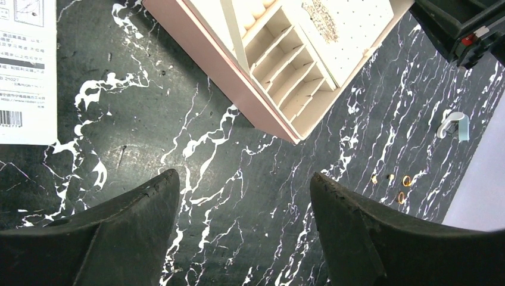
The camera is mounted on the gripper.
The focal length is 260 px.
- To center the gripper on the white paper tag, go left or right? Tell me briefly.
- Left!
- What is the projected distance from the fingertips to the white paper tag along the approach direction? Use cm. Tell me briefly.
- Roughly 10.7 centimeters.
